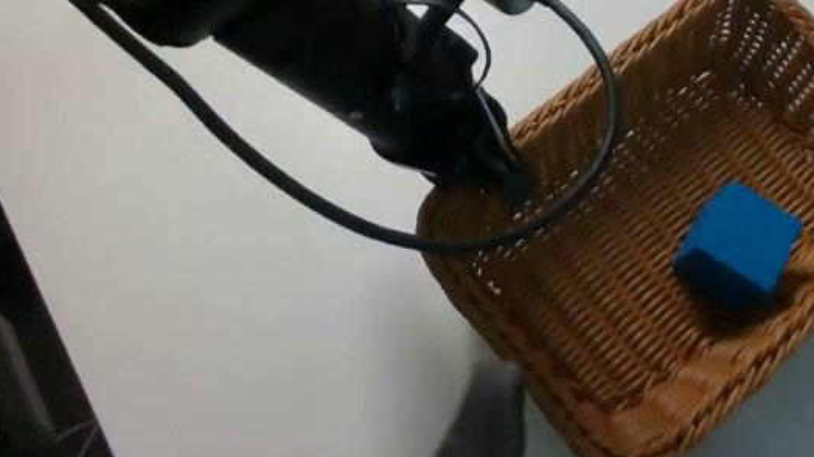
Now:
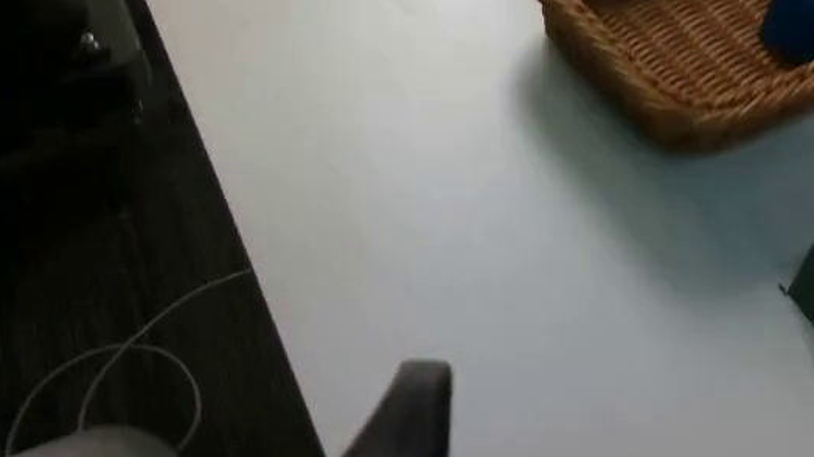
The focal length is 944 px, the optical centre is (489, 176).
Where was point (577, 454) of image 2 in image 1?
out of view
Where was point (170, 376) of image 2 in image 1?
hidden
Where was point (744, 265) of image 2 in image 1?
out of view
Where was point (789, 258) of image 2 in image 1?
out of view
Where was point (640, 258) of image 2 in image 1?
out of view
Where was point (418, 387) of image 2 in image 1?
on the gripper
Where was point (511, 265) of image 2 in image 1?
out of view
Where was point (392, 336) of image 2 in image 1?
out of view
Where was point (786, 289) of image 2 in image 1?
out of view
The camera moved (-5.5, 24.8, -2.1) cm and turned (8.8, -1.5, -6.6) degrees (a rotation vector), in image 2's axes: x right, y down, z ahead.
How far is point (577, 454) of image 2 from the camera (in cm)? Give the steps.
Same point in image 1: out of view, so can't triangulate
Estimated depth ≈ 44.4 cm
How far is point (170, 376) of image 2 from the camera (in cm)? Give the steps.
Same point in image 1: hidden, so can't triangulate
Estimated depth ≈ 133.6 cm
